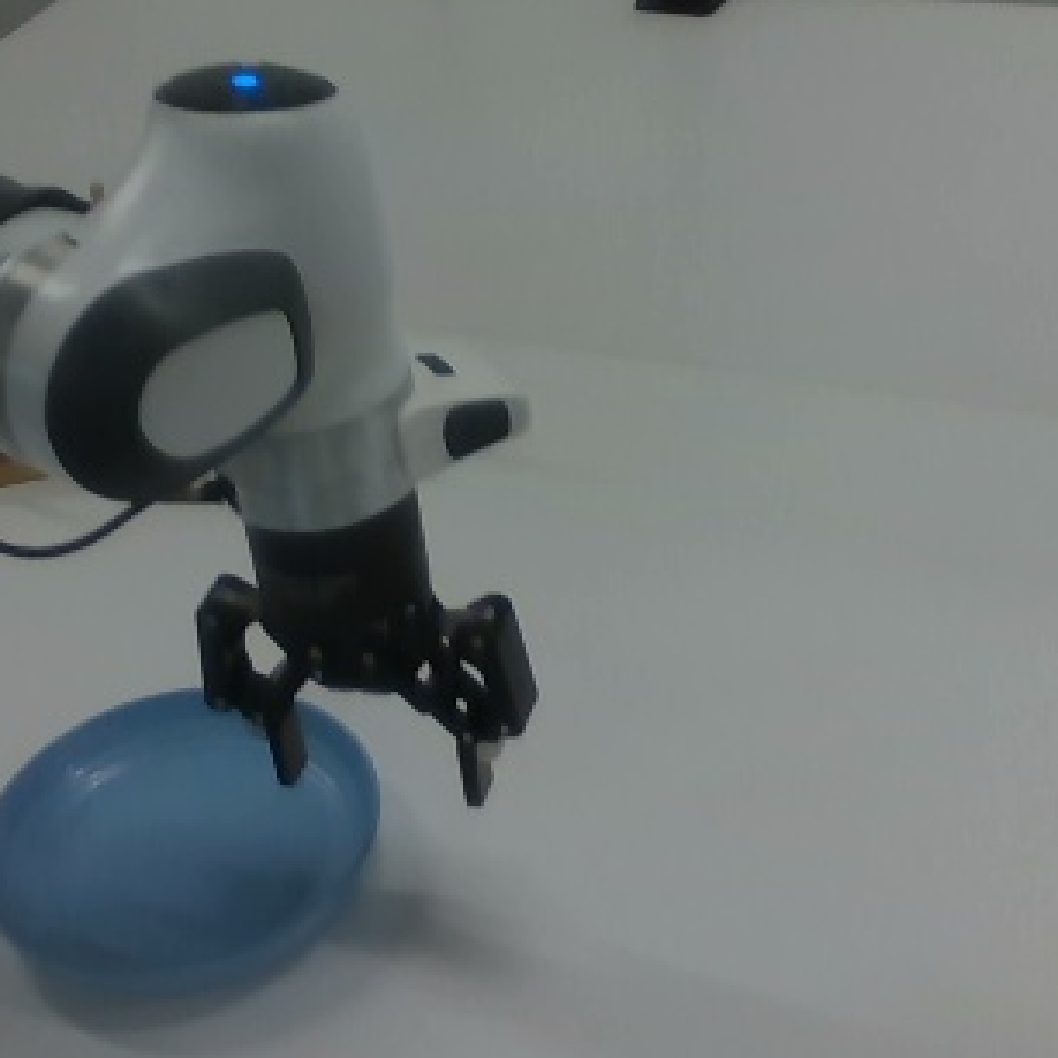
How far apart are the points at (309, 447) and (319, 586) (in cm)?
7.1
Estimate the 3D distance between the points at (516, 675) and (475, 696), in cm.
2.5
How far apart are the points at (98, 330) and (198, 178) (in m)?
0.071
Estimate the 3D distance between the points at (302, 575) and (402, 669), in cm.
7.1
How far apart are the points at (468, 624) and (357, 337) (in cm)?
14.8
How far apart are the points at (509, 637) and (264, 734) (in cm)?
13.5
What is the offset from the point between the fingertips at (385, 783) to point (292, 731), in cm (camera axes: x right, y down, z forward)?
-4.3, -2.3, 0.6
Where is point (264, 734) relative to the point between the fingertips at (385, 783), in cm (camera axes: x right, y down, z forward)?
-5.5, -2.2, -0.1
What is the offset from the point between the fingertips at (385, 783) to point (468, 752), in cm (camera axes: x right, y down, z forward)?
3.6, -2.1, -4.3
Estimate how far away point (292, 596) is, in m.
0.866
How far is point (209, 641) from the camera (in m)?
0.929
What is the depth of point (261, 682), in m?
0.955
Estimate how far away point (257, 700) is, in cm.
93.9
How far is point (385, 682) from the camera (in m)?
0.901
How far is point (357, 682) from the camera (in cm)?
91.5
